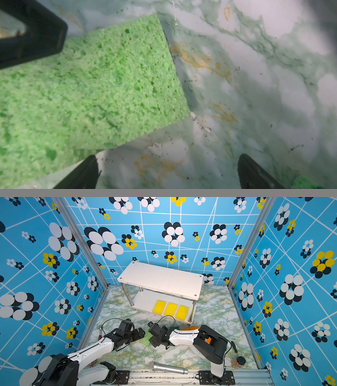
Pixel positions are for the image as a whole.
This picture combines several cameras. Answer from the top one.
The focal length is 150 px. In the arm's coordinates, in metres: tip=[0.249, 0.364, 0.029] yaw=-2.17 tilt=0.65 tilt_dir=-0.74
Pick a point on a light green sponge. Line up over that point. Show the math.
Light green sponge: pixel (81, 95)
Where the gripper would land: (163, 153)
Offset right in the picture ≈ -0.053 m
Offset up in the picture ≈ 0.039 m
Picture right, in the arm's axes = (cos(yaw), sin(yaw)) = (cos(-2.17), sin(-2.17)) = (-0.564, -0.826)
Picture up, in the arm's axes = (-sin(yaw), cos(yaw)) = (0.826, -0.564)
Move = offset right · picture right + offset up · picture up = -0.053 · (-0.564, -0.826) + 0.039 · (0.826, -0.564) = (0.062, 0.022) m
Goal = tip + move = (0.249, 0.364) + (0.062, 0.022) = (0.311, 0.386) m
Length of the move = √(0.062² + 0.022²) = 0.066 m
Lined up already (within 0.02 m)? 0.066 ≥ 0.02, so no
